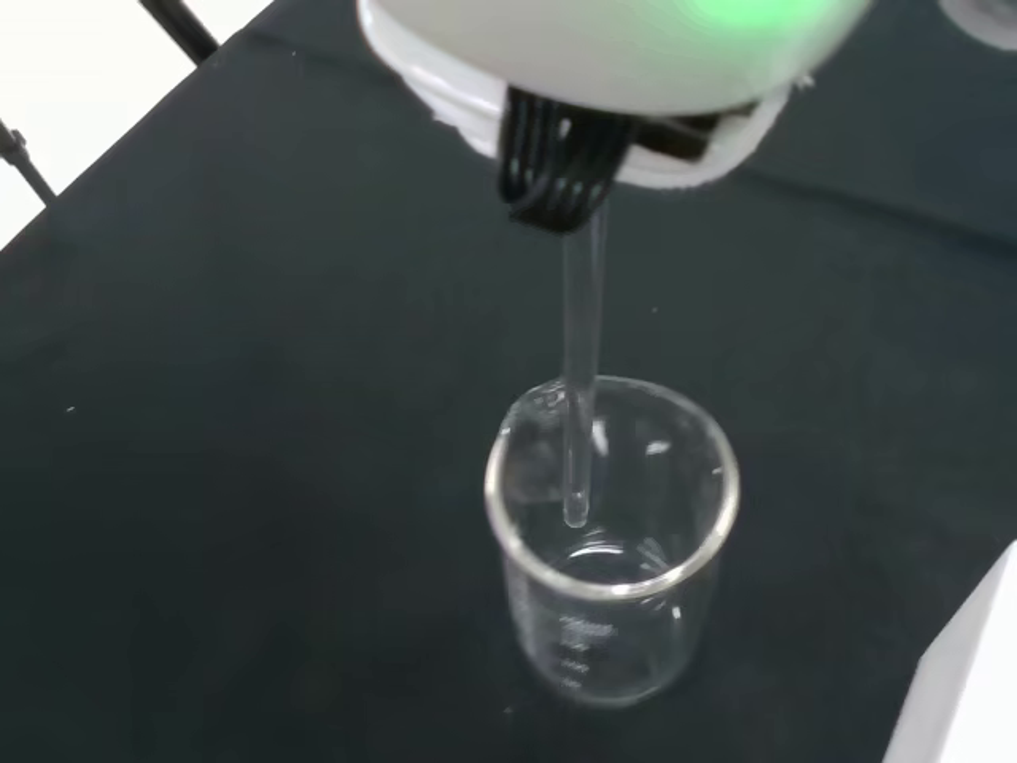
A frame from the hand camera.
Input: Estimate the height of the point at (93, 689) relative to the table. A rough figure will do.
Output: 0 millimeters
